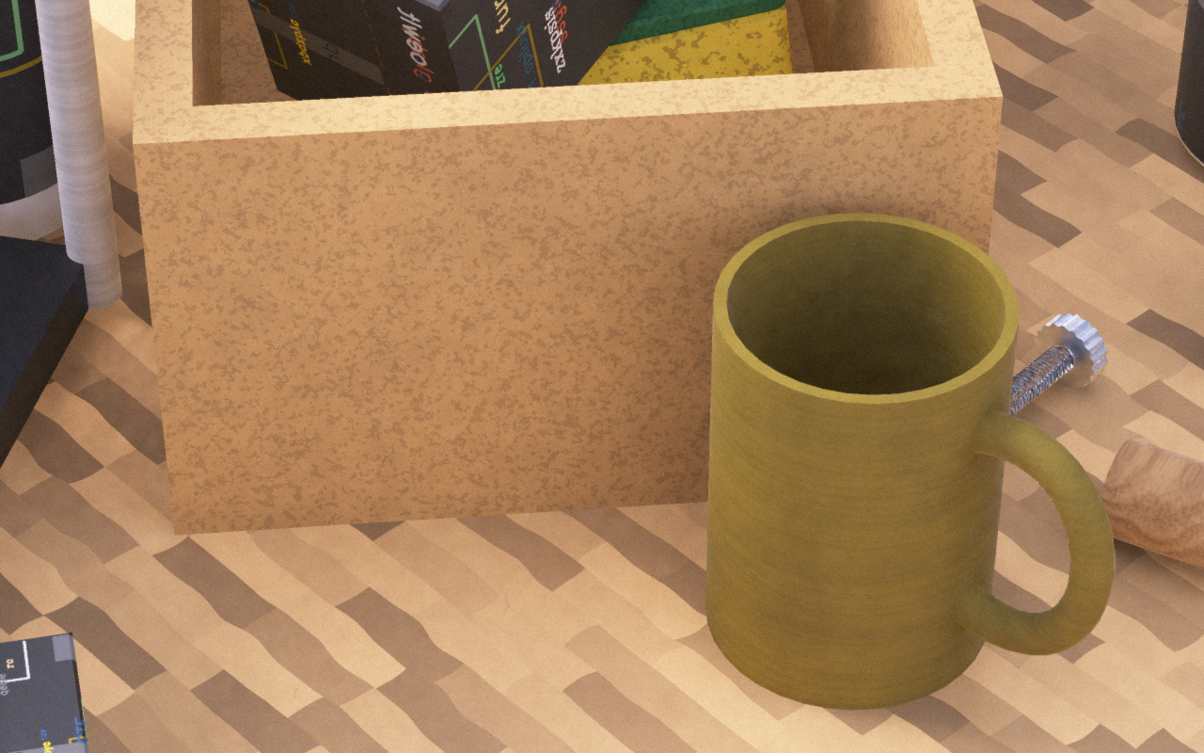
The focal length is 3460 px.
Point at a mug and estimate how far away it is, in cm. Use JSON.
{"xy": [877, 482], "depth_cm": 76.9}
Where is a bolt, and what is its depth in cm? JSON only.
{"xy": [1060, 359], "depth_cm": 89.5}
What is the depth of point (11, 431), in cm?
88.5
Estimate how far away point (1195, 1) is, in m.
0.956
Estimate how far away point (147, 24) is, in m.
0.822
